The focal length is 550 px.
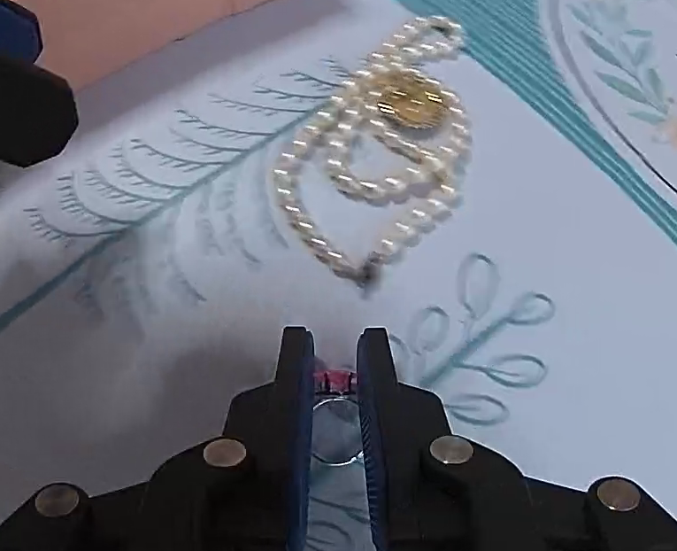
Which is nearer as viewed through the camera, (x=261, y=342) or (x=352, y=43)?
(x=261, y=342)

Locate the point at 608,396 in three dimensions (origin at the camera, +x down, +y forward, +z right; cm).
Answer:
(3.5, 13.3, 7.3)

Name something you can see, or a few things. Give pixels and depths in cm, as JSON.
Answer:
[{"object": "gold round pendant", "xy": [411, 104], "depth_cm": 16.9}, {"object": "printed tablecloth", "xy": [615, 402], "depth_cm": 13.3}, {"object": "pink stone", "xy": [334, 381], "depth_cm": 13.5}]

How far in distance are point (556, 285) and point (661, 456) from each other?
59 millimetres

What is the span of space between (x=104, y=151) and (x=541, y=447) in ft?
0.51

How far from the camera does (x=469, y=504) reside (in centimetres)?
7.1

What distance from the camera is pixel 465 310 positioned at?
143mm

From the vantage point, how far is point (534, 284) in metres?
0.15

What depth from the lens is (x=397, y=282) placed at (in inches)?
5.76

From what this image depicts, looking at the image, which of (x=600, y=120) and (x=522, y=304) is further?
(x=600, y=120)

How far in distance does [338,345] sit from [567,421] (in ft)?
0.21

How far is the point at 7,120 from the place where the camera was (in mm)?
78

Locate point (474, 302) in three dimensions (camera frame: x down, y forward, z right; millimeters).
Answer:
(8, 144, 37)

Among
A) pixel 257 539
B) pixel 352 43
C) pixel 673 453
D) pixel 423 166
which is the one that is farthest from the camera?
pixel 352 43

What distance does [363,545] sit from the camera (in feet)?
0.39

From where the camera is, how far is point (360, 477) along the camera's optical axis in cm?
12.5

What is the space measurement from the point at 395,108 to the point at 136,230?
89mm

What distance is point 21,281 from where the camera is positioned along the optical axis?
0.14 m
